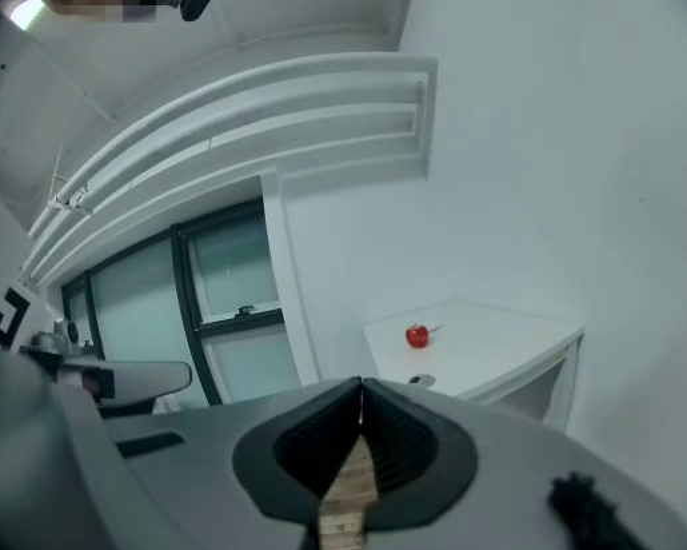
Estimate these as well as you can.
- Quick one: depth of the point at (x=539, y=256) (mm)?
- approximately 504 mm
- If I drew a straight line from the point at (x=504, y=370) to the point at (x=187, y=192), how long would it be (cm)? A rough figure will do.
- approximately 184 cm
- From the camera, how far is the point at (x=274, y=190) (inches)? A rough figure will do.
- approximately 45 in
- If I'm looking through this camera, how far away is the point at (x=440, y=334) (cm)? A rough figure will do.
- approximately 69 cm
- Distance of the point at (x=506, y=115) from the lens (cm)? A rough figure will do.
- approximately 46 cm
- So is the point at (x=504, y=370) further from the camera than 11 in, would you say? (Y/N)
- Y
